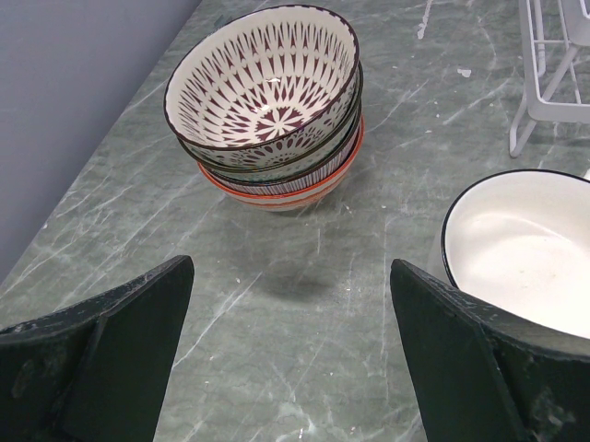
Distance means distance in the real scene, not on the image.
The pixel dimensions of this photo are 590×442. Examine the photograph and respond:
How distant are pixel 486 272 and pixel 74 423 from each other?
22.8 cm

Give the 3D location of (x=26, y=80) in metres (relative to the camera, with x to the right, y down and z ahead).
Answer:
(-0.228, -0.122, 0.304)

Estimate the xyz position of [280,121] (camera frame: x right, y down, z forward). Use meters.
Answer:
(-0.009, -0.068, 0.242)

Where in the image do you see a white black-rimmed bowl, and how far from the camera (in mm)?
(525, 249), 229 mm

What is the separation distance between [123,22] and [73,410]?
0.436m

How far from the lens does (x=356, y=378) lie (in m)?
0.213

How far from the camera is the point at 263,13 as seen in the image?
8.99 inches

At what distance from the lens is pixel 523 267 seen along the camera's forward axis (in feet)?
0.741

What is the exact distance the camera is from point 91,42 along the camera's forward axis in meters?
0.359

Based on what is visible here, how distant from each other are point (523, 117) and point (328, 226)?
0.187m

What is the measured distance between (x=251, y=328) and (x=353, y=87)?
16.0 centimetres

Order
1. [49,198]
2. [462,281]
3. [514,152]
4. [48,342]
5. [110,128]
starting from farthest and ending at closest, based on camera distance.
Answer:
[110,128], [49,198], [514,152], [462,281], [48,342]

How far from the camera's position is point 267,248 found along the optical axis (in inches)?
10.46

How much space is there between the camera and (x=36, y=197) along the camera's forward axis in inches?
12.93

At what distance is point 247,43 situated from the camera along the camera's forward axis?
23.8 cm

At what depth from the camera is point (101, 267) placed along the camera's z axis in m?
0.278

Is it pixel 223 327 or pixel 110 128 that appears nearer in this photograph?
pixel 223 327

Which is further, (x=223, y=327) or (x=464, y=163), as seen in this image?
(x=464, y=163)
